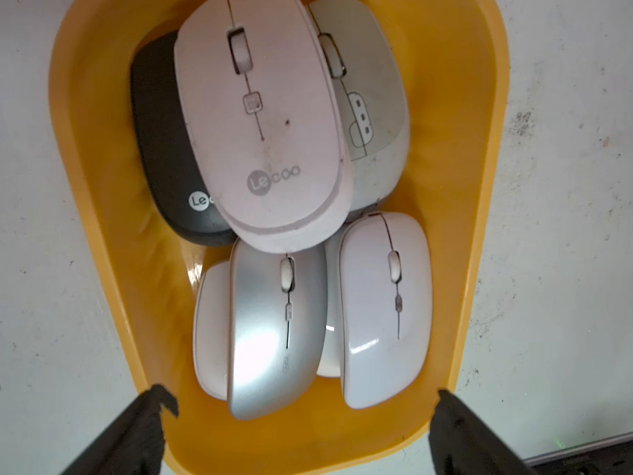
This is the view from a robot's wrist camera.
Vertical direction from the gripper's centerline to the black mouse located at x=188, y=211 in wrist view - up
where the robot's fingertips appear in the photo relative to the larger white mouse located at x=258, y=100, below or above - below
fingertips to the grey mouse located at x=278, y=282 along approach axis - 78 millimetres
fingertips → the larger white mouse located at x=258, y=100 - 96 millimetres
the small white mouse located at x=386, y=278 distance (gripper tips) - 98 millimetres
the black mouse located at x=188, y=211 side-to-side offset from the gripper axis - 51 millimetres to the left
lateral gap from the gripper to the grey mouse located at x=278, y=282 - 8 millimetres to the left
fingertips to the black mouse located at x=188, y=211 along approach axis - 87 millimetres
